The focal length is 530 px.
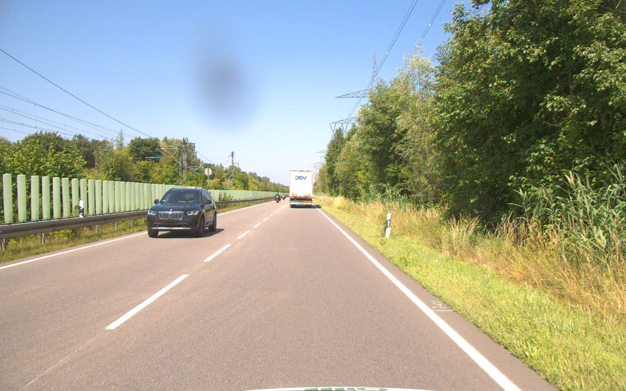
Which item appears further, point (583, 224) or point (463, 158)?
point (463, 158)

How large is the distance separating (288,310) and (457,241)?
8092 mm

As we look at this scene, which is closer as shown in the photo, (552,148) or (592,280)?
(592,280)

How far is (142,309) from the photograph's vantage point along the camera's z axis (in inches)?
273

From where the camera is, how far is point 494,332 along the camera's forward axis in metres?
5.82

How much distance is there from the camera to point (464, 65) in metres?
14.4

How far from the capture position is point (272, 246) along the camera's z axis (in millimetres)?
15255

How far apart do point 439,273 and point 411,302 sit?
195cm

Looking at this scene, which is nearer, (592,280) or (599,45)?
(592,280)

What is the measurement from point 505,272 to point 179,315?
247 inches

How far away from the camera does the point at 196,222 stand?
18.8 meters

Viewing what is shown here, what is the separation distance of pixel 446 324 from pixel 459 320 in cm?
38

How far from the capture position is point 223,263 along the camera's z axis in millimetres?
11616

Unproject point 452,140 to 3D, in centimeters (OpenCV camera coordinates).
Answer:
(522, -192, 2043)

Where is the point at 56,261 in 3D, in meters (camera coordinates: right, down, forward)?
(-5.88, 1.47, 11.82)

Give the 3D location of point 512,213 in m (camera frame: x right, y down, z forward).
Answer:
(6.13, 0.65, 16.66)

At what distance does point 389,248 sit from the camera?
1403 cm

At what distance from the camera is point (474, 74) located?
46.8 feet

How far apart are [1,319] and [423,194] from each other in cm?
2395

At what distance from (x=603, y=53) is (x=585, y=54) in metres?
0.31

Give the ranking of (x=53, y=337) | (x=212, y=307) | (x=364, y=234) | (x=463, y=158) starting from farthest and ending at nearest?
(x=463, y=158) → (x=364, y=234) → (x=212, y=307) → (x=53, y=337)

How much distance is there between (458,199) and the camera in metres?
21.6

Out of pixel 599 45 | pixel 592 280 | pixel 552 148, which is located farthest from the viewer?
pixel 552 148
